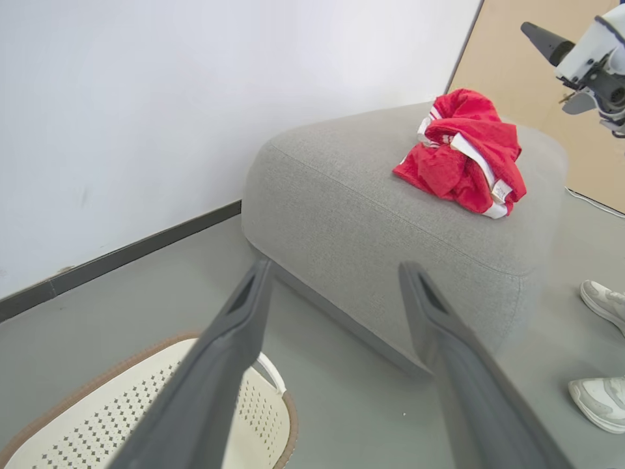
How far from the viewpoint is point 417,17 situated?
3.744 feet

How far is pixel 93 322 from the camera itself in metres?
0.63

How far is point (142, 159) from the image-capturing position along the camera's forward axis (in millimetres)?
651

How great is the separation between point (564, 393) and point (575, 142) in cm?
148.9

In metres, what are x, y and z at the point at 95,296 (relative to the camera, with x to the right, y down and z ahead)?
(-0.432, 0.125, 0.670)

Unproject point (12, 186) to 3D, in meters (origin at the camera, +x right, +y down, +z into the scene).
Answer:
(-0.462, -0.074, 0.510)

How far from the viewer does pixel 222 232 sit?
2.888 feet

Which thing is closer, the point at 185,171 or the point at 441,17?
the point at 185,171

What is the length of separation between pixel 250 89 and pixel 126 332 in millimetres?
575

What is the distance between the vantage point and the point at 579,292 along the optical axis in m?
0.95

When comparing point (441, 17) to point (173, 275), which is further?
point (441, 17)

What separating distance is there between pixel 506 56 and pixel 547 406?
1.68 m

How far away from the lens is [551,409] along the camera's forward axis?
2.035ft

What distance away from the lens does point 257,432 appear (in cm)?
48.2

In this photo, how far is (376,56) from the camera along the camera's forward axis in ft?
3.51

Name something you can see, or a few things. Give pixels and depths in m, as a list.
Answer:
- seat [382,214]: 0.479 m

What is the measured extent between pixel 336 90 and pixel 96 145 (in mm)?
695

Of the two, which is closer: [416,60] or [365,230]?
[365,230]
